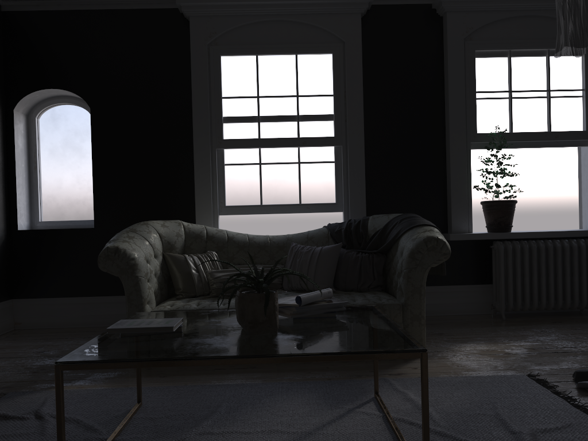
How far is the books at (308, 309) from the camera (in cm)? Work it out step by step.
Edge pixels: (278, 310), (345, 307)
Actual size ≈ 36.8 cm
Size in the image = √((345 - 278)² + (310 - 307)²) = 67 px
Focal length ≈ 510 px
Depth = focal length × actual size / size in the image = 510 × 36.8 / 67 = 280.1 cm
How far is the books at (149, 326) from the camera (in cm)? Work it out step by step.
Edge pixels: (107, 327), (181, 325)
Actual size ≈ 35.3 cm
Size in the image = √((181 - 107)² + (327 - 325)²) = 74 px
Depth = focal length × actual size / size in the image = 510 × 35.3 / 74 = 243.3 cm
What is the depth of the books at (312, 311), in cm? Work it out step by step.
Edge pixels: (279, 310), (345, 309)
Actual size ≈ 36.3 cm
Size in the image = √((345 - 279)² + (310 - 309)²) = 66 px
Depth = focal length × actual size / size in the image = 510 × 36.3 / 66 = 280.5 cm
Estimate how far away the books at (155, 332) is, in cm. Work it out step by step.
Edge pixels: (120, 336), (182, 330)
Actual size ≈ 30.8 cm
Size in the image = √((182 - 120)² + (336 - 330)²) = 62 px
Depth = focal length × actual size / size in the image = 510 × 30.8 / 62 = 253.4 cm
